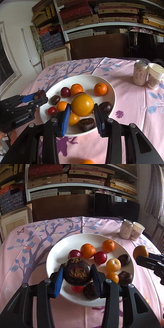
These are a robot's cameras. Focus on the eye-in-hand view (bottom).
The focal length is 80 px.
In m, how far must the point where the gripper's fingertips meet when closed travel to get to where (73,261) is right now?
0.02

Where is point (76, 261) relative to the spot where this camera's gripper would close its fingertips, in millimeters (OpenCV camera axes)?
(0, -14, -17)

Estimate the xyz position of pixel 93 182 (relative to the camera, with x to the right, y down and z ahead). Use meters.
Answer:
(0.183, -0.895, 0.806)

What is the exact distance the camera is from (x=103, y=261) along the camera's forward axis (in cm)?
21.0

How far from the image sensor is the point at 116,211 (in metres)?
1.04

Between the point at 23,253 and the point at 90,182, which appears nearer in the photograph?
the point at 23,253

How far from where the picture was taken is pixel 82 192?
92.9cm

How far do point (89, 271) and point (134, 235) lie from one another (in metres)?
0.36

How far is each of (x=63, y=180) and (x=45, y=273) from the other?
106.1cm

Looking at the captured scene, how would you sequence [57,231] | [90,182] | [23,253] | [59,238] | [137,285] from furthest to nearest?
[90,182], [57,231], [59,238], [23,253], [137,285]

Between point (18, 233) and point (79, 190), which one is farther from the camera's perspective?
point (79, 190)

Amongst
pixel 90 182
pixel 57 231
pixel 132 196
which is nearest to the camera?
pixel 57 231

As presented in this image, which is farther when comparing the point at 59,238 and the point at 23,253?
the point at 59,238

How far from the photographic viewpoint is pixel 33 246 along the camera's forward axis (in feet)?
0.91

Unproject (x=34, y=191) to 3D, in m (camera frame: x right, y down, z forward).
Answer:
(-0.633, -0.751, 0.718)

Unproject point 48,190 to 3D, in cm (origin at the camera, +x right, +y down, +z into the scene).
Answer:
(-44.1, -74.9, 78.3)

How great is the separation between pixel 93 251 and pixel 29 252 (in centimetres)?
23.6

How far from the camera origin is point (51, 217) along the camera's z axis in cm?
95.6

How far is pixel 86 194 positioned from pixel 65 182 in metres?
0.34

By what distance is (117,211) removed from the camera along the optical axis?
3.416 feet

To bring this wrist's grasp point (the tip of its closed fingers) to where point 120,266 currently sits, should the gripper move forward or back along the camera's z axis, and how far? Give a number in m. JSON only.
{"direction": "forward", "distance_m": 0.061}

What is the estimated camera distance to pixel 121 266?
215mm

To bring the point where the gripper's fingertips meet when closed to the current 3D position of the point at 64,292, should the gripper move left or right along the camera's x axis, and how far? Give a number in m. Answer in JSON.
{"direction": "left", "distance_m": 0.028}

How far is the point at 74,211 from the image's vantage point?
998 millimetres

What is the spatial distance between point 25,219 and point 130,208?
1.64 metres

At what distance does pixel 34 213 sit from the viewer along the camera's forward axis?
2.766 feet

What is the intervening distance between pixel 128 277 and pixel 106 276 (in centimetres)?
5.8
